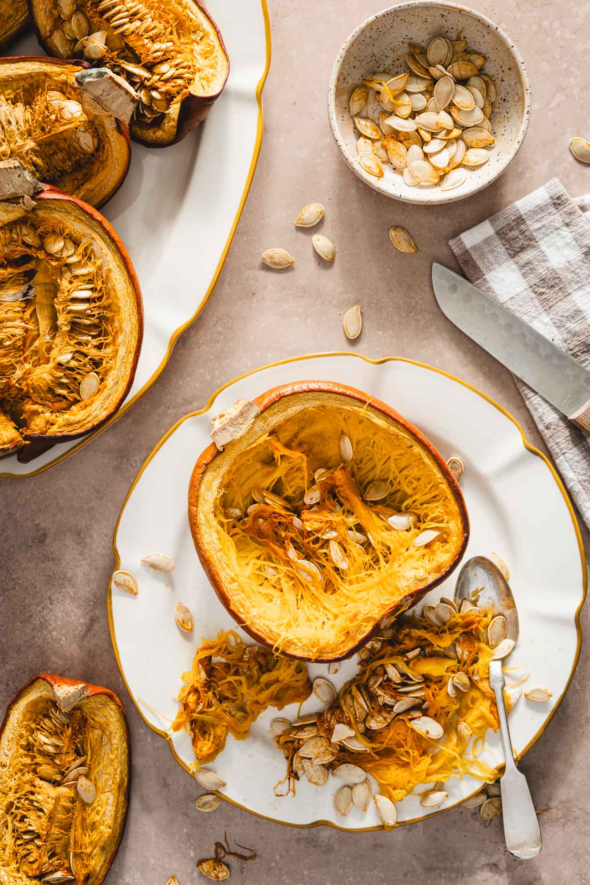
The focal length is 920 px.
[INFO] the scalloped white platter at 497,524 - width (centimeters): 29
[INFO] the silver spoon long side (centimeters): 19
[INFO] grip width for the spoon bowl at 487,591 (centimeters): 3
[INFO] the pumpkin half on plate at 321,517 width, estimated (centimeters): 15
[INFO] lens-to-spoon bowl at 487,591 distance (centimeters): 56
